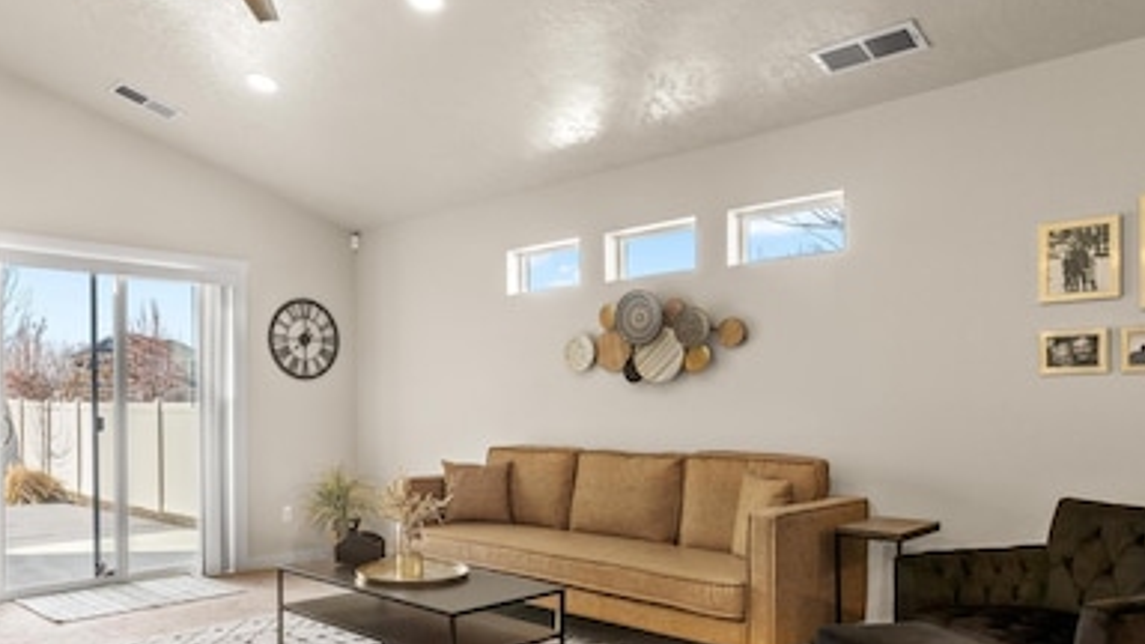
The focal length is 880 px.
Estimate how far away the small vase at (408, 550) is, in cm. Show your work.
Edge pixels: (407, 522), (412, 583)
Real size ≈ 27.2 cm
Size in pixels = √((412 - 407)² + (583 - 522)²) = 61 px
Distance from the camera = focal length · real size / size in pixels = 880 · 27.2 / 61 = 392.4 cm
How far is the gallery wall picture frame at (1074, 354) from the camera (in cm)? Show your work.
Edge pixels: (1038, 353), (1109, 351)
Real size ≈ 30.0 cm
Size in pixels = √((1109 - 1038)² + (353 - 351)²) = 71 px
Distance from the camera = focal length · real size / size in pixels = 880 · 30.0 / 71 = 371.8 cm
